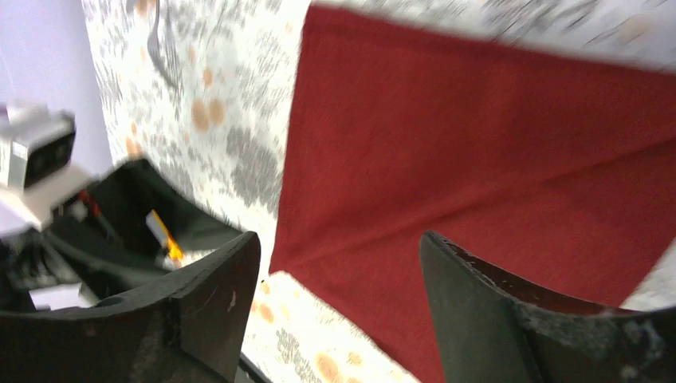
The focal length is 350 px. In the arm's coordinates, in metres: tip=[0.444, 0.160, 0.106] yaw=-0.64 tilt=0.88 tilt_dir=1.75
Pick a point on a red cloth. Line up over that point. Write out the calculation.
Red cloth: at (493, 144)
Where the gripper would land: (444, 186)
Gap right in the picture ≈ 0.027 m
Gap up in the picture ≈ 0.030 m
Picture right, in the arm's axes = (cos(yaw), sin(yaw)) = (cos(-0.64), sin(-0.64)) = (0.802, -0.597)
Picture up, in the arm's axes = (-sin(yaw), cos(yaw)) = (0.597, 0.802)
Move = gap right × picture right + gap up × picture up = 0.027 × (0.802, -0.597) + 0.030 × (0.597, 0.802) = (0.040, 0.008) m
Target = tip + move = (0.444, 0.160) + (0.040, 0.008) = (0.484, 0.168) m
Length of the move = √(0.040² + 0.008²) = 0.041 m
Lined up already (within 0.02 m)? 0.041 ≥ 0.02, so no
